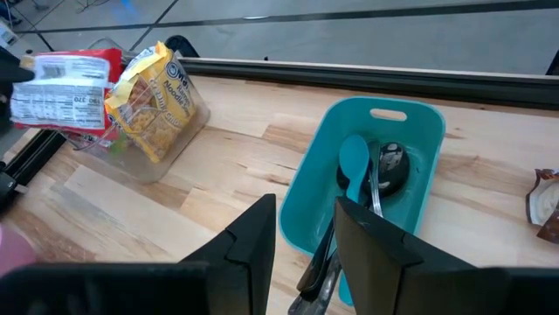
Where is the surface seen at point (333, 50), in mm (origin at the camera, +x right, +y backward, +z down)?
(326, -1733, -666)

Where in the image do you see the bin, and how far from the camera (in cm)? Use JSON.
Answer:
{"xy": [410, 131], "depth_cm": 27.1}

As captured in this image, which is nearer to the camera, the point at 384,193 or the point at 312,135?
the point at 384,193

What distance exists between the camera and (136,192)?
1.328 ft

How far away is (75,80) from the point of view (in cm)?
30.6

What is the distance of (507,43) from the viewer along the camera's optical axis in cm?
131.5

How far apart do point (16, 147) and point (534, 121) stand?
87.1 cm

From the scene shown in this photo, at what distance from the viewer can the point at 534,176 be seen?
0.781 ft

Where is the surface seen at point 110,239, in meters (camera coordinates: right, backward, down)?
(-0.226, -0.375, 0.106)

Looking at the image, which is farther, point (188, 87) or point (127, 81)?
point (188, 87)

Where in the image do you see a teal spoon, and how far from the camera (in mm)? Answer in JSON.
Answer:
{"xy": [353, 166], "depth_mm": 280}

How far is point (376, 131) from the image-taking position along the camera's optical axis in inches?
11.50

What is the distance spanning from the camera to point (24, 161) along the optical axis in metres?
0.538

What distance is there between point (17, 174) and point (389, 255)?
680mm

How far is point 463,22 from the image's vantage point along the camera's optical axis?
1.483 m

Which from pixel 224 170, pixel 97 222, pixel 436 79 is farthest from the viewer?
pixel 97 222

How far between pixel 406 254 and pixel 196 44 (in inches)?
104.07

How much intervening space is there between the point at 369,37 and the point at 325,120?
1.639 meters

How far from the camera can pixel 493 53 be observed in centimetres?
131.1
